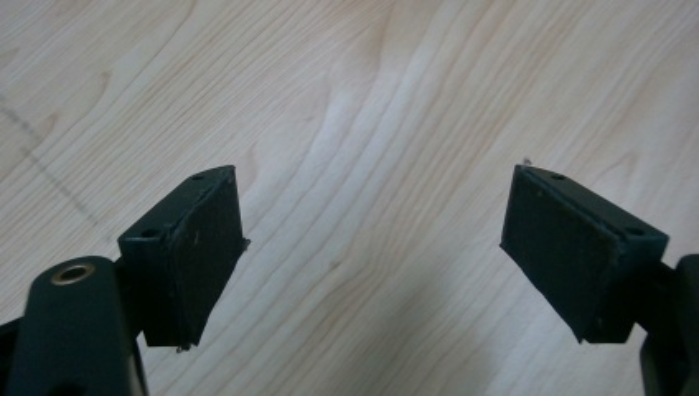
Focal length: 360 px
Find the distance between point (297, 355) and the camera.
~0.135 metres.
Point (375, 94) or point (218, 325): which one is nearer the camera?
Point (218, 325).
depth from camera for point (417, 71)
~0.177 metres.
